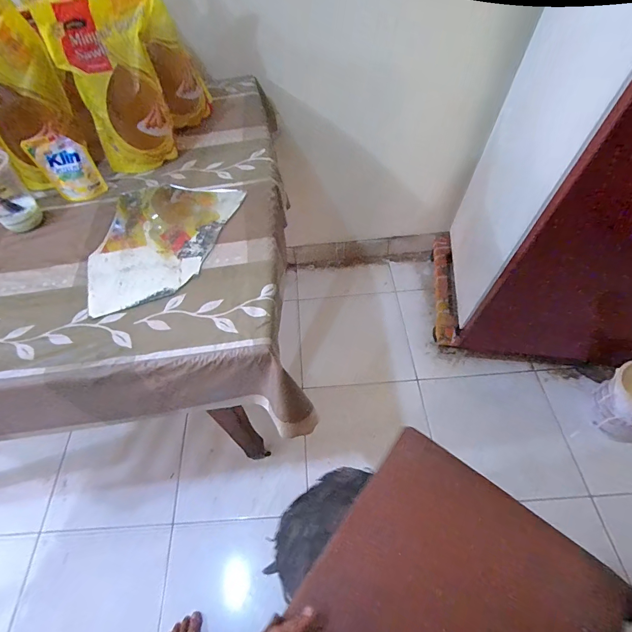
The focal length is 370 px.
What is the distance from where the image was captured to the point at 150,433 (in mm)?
1253

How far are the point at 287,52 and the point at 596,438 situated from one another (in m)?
1.662

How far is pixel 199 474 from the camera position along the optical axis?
3.738 ft

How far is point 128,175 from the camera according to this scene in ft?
2.452

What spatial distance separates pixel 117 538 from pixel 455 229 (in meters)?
1.552

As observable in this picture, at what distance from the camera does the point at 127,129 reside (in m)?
0.700

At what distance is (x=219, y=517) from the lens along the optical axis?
1092 mm

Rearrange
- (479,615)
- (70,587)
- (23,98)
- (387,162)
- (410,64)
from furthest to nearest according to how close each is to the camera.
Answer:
(387,162) > (410,64) > (70,587) > (23,98) > (479,615)

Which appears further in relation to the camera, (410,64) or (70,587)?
(410,64)

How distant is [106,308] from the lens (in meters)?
0.543

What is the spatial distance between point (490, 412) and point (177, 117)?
1.249 metres

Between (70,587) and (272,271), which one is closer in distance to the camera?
(272,271)

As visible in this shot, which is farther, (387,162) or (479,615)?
(387,162)

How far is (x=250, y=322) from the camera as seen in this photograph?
0.523 m

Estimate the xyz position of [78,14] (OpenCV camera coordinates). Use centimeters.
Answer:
(-38.2, -48.1, 60.5)

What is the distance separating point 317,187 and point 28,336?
114.0cm

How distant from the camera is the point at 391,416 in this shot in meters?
1.277

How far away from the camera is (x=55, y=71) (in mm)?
662

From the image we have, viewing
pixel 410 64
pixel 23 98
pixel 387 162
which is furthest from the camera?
pixel 387 162

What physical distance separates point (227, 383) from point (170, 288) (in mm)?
173

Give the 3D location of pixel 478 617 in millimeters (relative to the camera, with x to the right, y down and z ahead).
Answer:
(237, 441, 524)

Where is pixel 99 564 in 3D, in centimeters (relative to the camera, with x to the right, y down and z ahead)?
(-62.9, 72.4, 101.7)

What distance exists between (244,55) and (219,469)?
122.7 centimetres
